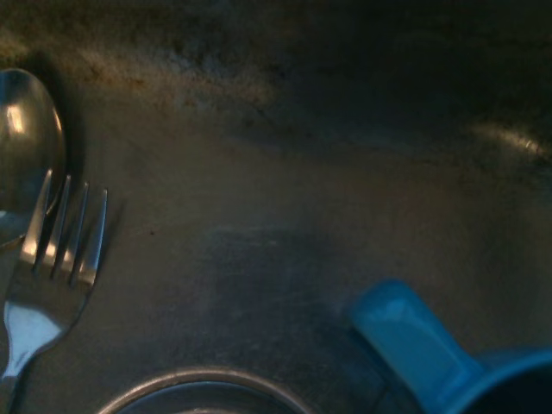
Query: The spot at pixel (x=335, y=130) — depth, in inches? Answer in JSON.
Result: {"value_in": 8.6}
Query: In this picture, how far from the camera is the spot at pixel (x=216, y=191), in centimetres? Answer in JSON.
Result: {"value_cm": 21.2}
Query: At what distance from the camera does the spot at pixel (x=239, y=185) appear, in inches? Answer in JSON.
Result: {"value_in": 8.4}
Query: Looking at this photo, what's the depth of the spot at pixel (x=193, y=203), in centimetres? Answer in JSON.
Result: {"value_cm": 21.0}
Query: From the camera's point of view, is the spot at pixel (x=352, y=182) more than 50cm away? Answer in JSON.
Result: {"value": false}
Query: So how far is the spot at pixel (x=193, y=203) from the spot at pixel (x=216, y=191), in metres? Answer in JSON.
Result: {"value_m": 0.011}
